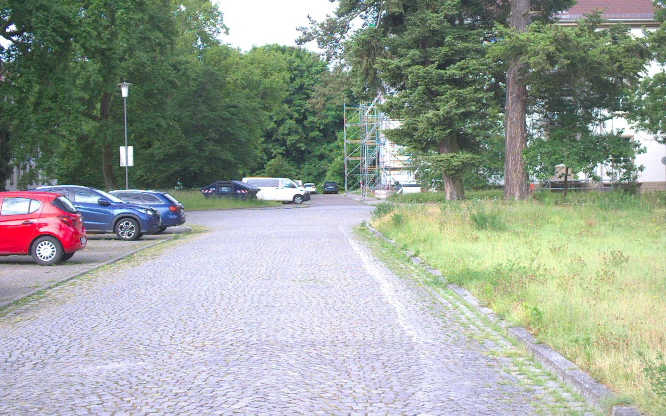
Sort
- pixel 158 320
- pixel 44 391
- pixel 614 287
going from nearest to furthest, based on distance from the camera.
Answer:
pixel 44 391 → pixel 158 320 → pixel 614 287

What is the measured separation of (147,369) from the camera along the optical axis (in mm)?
10180

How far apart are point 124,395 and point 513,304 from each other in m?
6.14

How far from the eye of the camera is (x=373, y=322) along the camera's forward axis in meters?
13.1

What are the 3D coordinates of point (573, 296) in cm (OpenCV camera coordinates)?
(278, 105, 1359)

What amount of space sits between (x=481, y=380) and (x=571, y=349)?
38.4 inches

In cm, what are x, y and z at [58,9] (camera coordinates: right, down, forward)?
(-1195, -847, 5206)

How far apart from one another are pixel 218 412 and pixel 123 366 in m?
2.58

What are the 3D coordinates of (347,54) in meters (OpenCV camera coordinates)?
(0.73, -6.46, 51.70)

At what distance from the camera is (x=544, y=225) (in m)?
31.5

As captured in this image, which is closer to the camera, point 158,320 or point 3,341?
point 3,341

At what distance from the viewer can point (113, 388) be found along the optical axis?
29.8 feet

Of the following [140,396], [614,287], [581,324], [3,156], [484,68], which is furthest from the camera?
[3,156]

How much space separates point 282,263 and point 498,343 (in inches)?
443

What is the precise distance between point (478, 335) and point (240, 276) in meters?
7.91

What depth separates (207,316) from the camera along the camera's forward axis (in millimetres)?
13797

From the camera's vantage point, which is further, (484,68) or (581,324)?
(484,68)

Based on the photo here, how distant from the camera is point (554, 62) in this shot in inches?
1659

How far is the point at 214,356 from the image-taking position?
10747mm

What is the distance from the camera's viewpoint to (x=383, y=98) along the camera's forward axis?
4770cm

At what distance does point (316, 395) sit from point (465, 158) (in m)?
37.3

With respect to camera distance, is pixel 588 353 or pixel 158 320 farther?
pixel 158 320

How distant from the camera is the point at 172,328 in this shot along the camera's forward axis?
12.6m
